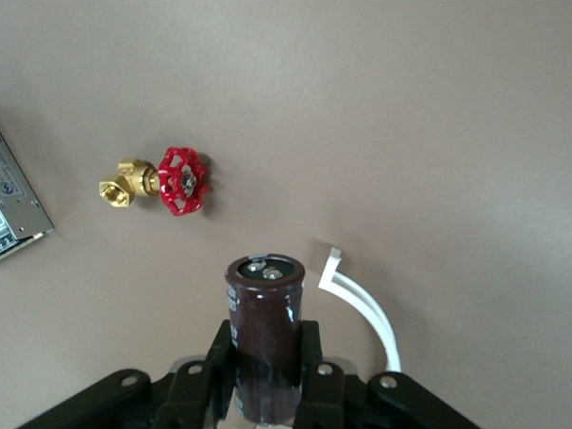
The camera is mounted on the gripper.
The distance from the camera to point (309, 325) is 15.3 centimetres.
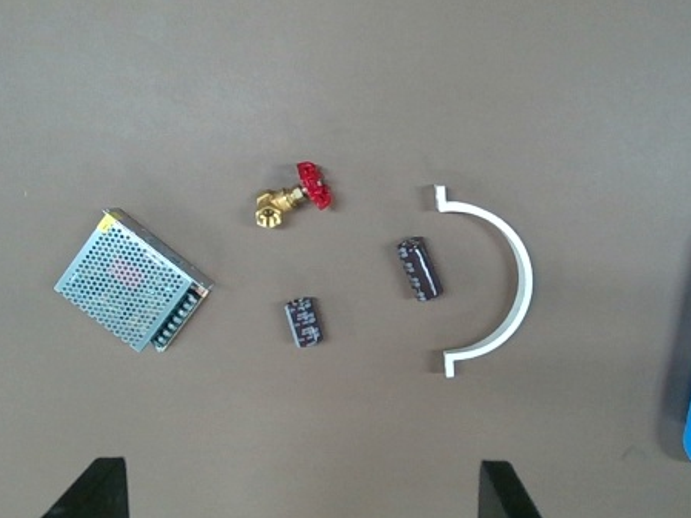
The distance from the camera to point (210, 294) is 63.8 centimetres.
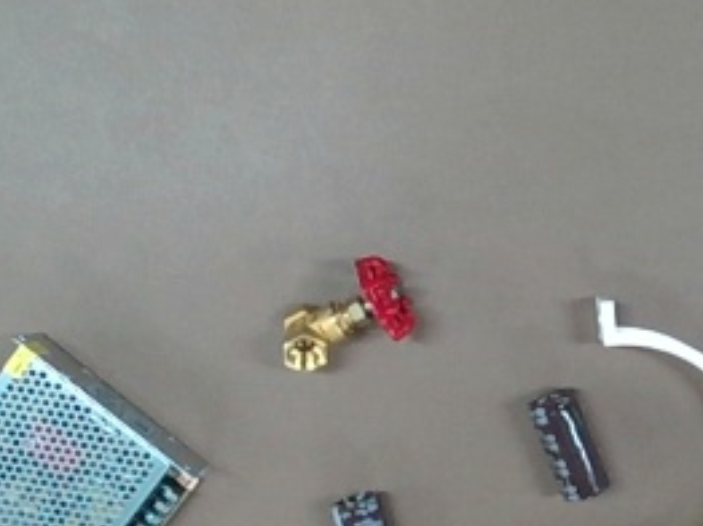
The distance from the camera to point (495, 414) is 61.2 centimetres.
